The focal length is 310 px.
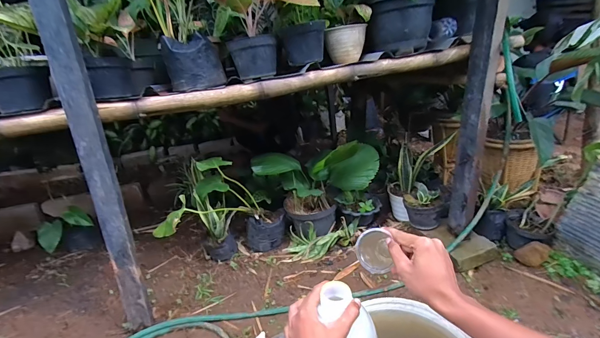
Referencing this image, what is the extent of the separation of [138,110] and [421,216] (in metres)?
1.236

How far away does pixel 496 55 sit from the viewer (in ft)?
3.587

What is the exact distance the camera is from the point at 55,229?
1552 millimetres

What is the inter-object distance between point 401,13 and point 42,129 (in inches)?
48.28

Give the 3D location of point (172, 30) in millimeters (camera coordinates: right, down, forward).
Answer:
(-468, -508, 1138)

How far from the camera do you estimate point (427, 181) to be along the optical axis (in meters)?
1.741

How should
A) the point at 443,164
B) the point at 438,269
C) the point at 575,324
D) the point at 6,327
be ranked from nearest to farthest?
the point at 438,269 < the point at 575,324 < the point at 6,327 < the point at 443,164

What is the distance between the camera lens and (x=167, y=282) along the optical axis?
144.5cm

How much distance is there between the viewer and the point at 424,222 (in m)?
1.452

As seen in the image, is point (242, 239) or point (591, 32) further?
point (242, 239)

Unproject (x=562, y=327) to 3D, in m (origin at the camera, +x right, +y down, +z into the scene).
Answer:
(0.890, 0.535, 1.054)

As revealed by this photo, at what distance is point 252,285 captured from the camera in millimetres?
1367

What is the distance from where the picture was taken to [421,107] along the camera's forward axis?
213.7 cm

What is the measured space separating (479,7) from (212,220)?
4.467 feet

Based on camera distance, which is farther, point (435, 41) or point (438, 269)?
point (435, 41)

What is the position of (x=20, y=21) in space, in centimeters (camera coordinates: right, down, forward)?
(-74.2, -39.2, 82.6)

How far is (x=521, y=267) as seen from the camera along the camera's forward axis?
4.240 ft

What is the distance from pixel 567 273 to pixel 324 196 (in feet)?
3.420

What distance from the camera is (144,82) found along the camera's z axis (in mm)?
1178

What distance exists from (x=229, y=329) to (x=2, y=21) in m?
1.156

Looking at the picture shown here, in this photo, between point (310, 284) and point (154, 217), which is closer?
point (310, 284)

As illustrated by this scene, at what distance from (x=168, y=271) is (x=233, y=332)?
548mm

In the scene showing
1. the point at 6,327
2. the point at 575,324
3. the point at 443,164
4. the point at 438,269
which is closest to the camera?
the point at 438,269
